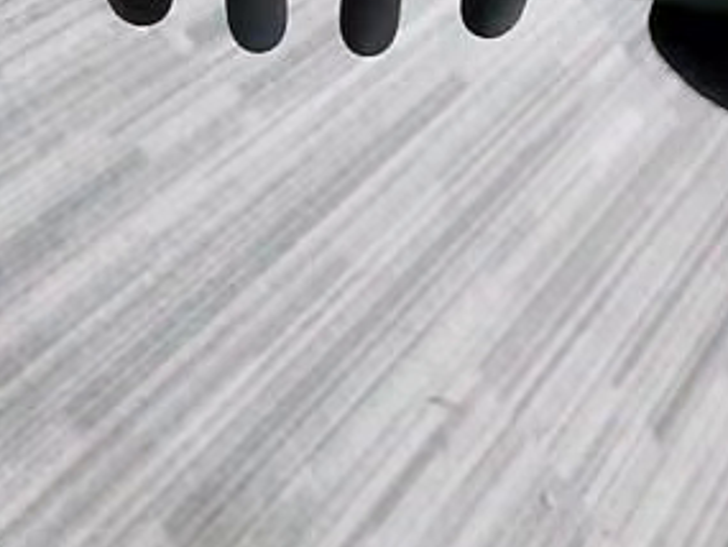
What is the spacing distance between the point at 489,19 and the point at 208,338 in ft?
1.565

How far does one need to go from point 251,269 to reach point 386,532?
9.64 inches

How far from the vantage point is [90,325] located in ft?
1.903

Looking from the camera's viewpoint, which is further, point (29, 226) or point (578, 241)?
point (578, 241)

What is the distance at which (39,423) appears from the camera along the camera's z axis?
1.805ft

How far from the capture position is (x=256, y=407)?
62.6 centimetres

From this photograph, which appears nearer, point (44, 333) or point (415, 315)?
point (44, 333)

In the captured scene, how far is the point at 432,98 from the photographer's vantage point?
78.0cm

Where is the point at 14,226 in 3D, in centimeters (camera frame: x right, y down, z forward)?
(-26.4, -3.6, 57.0)

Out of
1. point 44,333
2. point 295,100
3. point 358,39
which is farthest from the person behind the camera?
point 295,100

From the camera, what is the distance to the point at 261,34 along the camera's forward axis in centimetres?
18.4

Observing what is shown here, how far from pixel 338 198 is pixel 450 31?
24.2 centimetres

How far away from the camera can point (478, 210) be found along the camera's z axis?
772 mm

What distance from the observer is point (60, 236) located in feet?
1.915

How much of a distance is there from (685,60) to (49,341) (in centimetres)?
56.5

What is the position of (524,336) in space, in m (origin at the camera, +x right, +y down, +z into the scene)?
(0.156, 0.060, 0.762)

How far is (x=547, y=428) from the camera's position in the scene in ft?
2.458

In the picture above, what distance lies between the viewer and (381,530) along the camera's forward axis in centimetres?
65.3

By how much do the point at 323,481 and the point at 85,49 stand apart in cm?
40.6

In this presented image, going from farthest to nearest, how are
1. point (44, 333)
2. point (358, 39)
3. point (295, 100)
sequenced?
1. point (295, 100)
2. point (44, 333)
3. point (358, 39)

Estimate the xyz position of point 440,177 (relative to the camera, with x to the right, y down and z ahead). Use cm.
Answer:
(7.5, -9.5, 76.0)

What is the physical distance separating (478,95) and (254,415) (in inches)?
16.08

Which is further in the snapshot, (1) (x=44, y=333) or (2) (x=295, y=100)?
(2) (x=295, y=100)
